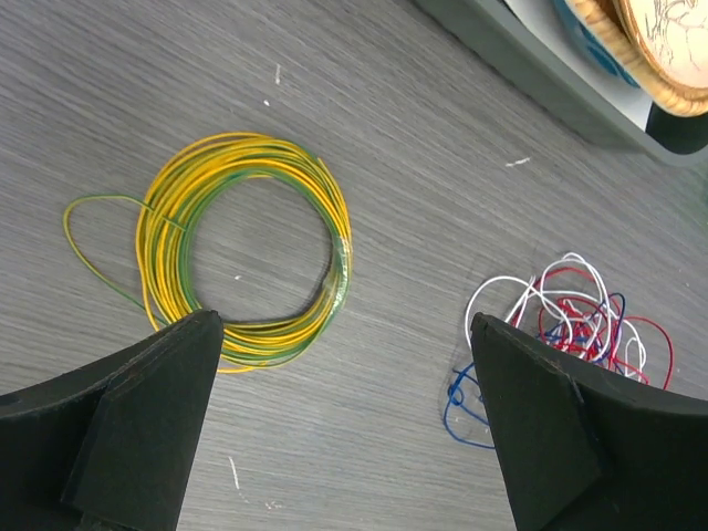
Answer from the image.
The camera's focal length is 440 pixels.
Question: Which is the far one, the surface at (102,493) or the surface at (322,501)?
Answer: the surface at (322,501)

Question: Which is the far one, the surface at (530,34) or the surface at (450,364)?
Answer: the surface at (450,364)

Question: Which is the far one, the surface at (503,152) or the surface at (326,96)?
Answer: the surface at (503,152)

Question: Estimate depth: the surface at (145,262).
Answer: 22.6cm

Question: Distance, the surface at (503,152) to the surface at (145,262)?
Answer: 25.0cm

